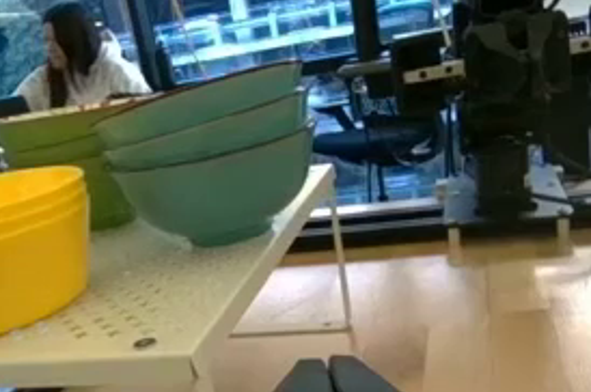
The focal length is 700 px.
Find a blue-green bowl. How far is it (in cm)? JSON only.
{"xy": [275, 119], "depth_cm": 34.2}
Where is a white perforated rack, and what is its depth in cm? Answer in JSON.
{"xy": [145, 324], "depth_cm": 29.8}
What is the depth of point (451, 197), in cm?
78.6
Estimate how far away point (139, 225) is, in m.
0.462
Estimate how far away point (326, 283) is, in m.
0.694
